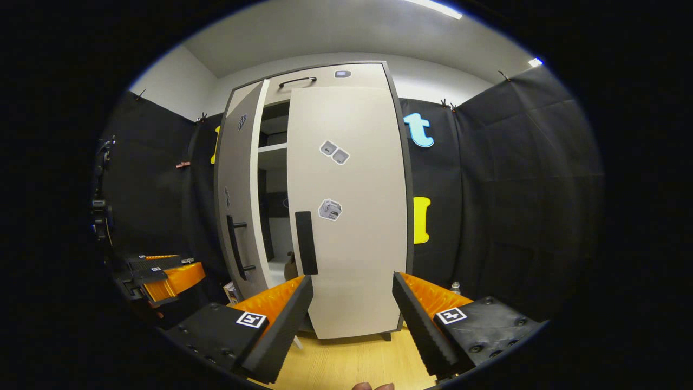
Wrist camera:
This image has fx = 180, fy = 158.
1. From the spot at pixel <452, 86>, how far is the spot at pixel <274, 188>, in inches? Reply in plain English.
Going straight from the spot at pixel <452, 86> to the spot at pixel <274, 188> covers 70.7 in.
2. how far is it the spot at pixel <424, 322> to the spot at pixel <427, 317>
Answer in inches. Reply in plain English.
Going straight from the spot at pixel <424, 322> to the spot at pixel <427, 317> covers 0.2 in.
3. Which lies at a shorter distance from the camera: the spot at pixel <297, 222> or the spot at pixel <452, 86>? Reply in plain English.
Between the spot at pixel <297, 222> and the spot at pixel <452, 86>, the lens is nearest to the spot at pixel <297, 222>.
